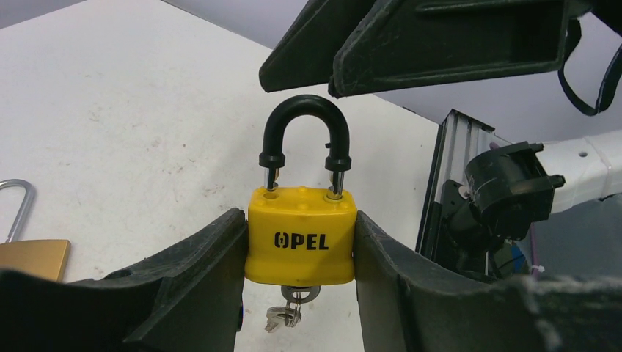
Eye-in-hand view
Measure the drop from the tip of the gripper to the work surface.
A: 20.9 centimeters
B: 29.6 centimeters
A
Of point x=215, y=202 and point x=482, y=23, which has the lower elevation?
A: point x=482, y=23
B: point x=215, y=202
B
